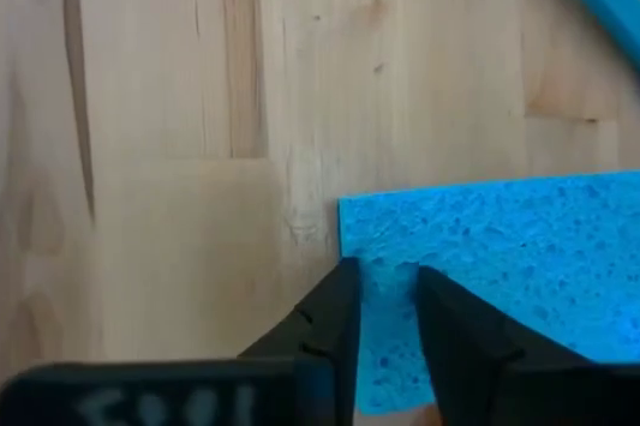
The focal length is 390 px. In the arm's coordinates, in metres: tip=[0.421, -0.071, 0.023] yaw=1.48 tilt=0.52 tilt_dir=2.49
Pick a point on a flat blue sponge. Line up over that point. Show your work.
Flat blue sponge: at (532, 258)
Going straight down, the gripper lands at: (390, 281)
Gap right in the picture: about 0.041 m
Gap up in the picture: about 0.006 m
Picture right, in the arm's axes = (cos(yaw), sin(yaw)) = (cos(1.48), sin(1.48)) = (0.091, 0.996)
Picture up, in the arm's axes = (-sin(yaw), cos(yaw)) = (-0.996, 0.091)
Move = gap right * picture right + gap up * picture up = 0.041 * (0.091, 0.996) + 0.006 * (-0.996, 0.091) = (-0.002, 0.041) m
New position = tip + move = (0.421, -0.071) + (-0.002, 0.041) = (0.419, -0.030) m
Length of the move = sqrt((-0.002)^2 + 0.041^2) = 0.041 m
Lined up already (within 0.02 m)? 0.041 >= 0.02, so no
